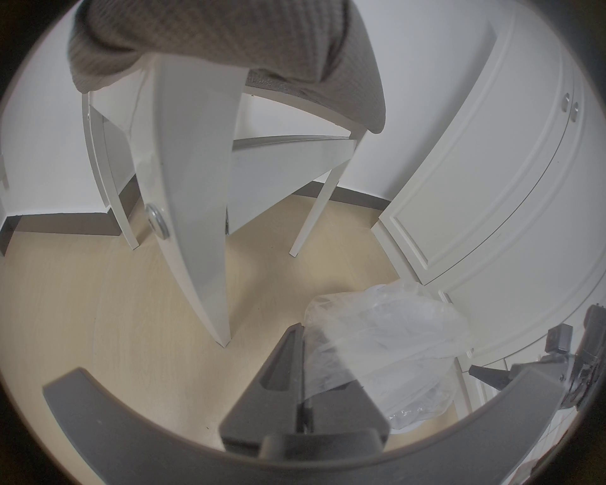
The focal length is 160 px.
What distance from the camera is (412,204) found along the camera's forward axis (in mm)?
630

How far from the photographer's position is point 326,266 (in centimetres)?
57.0

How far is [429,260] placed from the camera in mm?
560

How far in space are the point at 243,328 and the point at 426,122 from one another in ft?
3.807

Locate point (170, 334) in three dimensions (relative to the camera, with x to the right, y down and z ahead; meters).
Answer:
(-0.290, 0.201, 0.266)

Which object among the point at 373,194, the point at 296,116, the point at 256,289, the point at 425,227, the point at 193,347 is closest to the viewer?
the point at 193,347

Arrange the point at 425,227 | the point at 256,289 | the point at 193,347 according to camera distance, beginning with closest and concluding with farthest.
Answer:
the point at 193,347 → the point at 256,289 → the point at 425,227

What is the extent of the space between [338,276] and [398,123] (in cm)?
75.5

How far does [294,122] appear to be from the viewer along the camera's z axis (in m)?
0.526

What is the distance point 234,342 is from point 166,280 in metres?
0.228

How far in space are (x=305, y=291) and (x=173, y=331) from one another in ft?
1.177

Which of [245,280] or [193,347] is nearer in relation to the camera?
[193,347]

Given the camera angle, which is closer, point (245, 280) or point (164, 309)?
point (164, 309)

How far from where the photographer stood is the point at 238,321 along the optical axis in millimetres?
350

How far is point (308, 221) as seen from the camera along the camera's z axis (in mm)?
437

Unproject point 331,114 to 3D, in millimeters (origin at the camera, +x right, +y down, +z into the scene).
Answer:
(55, -250, 266)

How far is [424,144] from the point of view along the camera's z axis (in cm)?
70.8

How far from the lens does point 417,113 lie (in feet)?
1.833

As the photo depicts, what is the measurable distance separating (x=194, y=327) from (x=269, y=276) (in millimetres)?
237

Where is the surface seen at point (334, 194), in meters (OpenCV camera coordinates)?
(0.174, -0.263, 0.873)

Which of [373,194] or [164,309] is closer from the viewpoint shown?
[164,309]

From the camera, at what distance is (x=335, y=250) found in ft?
2.101

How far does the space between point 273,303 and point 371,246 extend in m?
0.553
